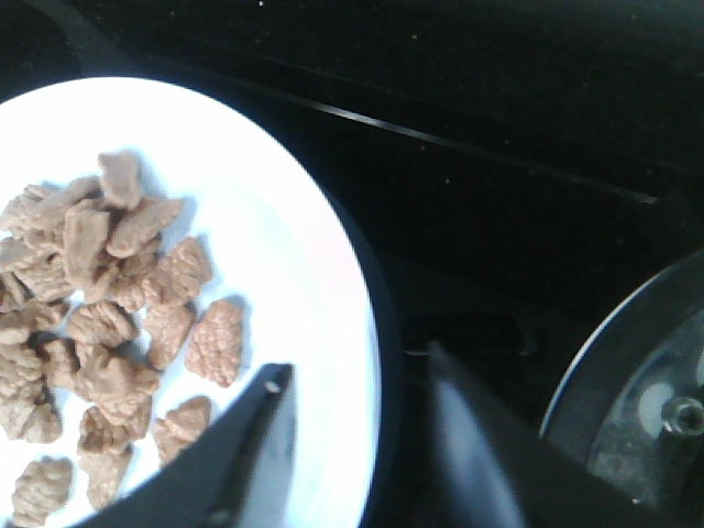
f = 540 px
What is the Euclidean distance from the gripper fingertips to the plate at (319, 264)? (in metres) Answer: About 0.040 m
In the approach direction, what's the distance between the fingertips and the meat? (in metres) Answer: About 0.060 m
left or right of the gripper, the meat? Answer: Left
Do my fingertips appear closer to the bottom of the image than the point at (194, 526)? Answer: No
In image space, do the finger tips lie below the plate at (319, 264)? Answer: Yes
